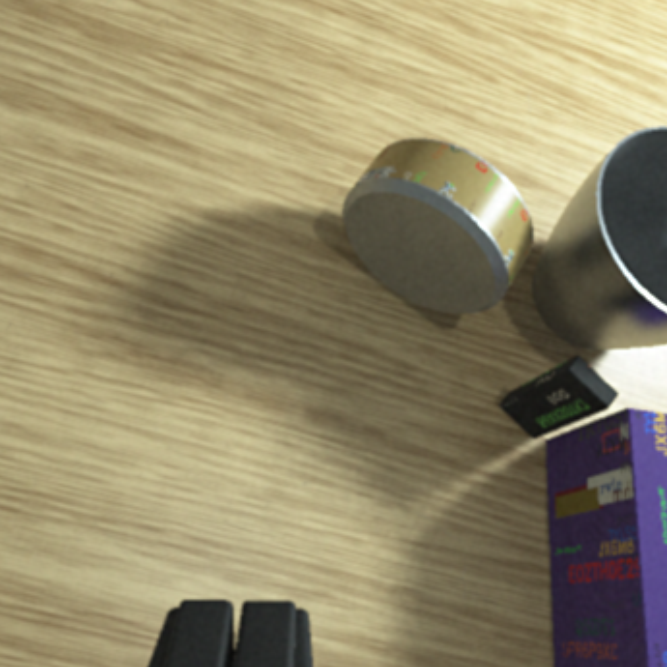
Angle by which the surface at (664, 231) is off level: 76°
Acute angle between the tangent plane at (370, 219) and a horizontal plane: 90°
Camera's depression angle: 65°
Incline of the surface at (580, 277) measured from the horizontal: 81°
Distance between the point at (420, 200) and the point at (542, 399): 111 millimetres
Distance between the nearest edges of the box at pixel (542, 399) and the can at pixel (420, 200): 38 millimetres
